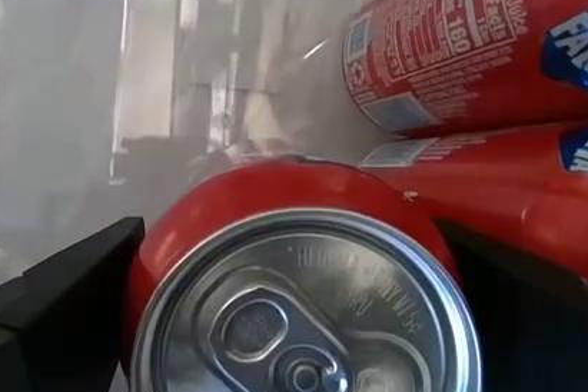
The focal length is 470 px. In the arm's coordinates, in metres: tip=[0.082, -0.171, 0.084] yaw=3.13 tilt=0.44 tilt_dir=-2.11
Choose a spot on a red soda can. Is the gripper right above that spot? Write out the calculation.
Red soda can: at (298, 315)
Going straight down, the gripper lands at: (292, 240)
Error right in the image: about -0.010 m
Error up in the image: about -0.007 m
Image right, in the arm's axes = (cos(yaw), sin(yaw)) = (cos(3.13), sin(3.13)) = (-1.000, 0.012)
Image up, in the arm's axes = (-sin(yaw), cos(yaw)) = (-0.012, -1.000)
Move = error right * image right + error up * image up = -0.010 * (-1.000, 0.012) + (-0.007) * (-0.012, -1.000) = (0.010, 0.007) m
Target = tip + move = (0.082, -0.171) + (0.010, 0.007) = (0.092, -0.164) m
Distance to move = sqrt(0.010^2 + 0.007^2) = 0.012 m
Lined up (within 0.02 m)? 0.012 < 0.02, so yes
